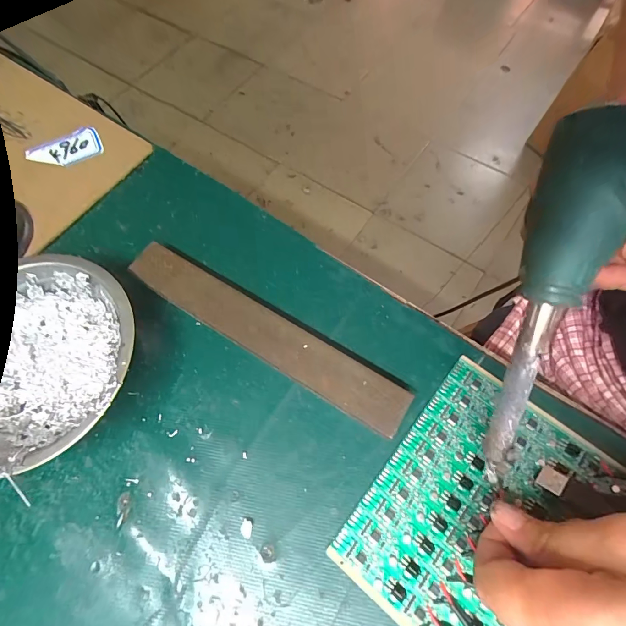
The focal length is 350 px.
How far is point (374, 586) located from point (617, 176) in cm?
22.9

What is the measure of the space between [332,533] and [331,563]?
14mm

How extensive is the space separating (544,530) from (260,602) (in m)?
0.15

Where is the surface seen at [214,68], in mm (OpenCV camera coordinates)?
(-294, -729, 1047)

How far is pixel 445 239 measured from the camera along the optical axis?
3.454 ft

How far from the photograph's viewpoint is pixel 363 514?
199 millimetres

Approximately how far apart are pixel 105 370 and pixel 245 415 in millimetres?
96

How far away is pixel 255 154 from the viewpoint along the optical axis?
40.26 inches

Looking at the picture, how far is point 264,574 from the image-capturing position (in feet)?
0.63

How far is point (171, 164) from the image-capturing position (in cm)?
29.1

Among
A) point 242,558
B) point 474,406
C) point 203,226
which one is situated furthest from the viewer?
point 203,226

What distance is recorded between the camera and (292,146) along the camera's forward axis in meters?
1.09

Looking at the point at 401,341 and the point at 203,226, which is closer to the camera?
the point at 401,341

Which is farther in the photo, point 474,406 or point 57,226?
point 57,226

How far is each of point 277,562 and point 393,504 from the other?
7.2 centimetres

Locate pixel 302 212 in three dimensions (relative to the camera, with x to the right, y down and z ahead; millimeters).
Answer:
(-32, -293, 1031)

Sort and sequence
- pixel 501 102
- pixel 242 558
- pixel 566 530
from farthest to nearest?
pixel 501 102, pixel 242 558, pixel 566 530

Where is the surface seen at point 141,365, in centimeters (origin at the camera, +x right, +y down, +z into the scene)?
(-11.6, 3.5, 23.7)

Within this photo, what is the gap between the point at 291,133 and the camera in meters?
1.07

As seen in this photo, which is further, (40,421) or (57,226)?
(57,226)

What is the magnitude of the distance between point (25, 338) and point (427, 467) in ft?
0.90

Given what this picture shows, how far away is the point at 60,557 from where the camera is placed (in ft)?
0.64

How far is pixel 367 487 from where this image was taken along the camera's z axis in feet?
0.67
